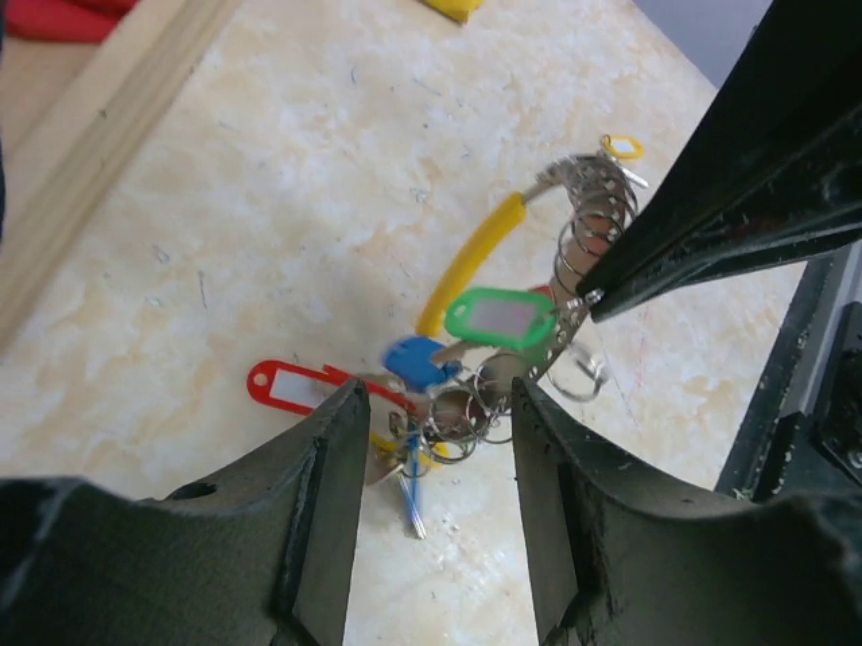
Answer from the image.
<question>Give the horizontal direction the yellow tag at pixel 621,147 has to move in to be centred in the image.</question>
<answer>Left</answer>
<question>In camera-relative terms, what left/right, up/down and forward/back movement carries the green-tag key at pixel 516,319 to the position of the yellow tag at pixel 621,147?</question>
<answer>Right by 13.1cm, up by 15.0cm and forward by 27.3cm</answer>
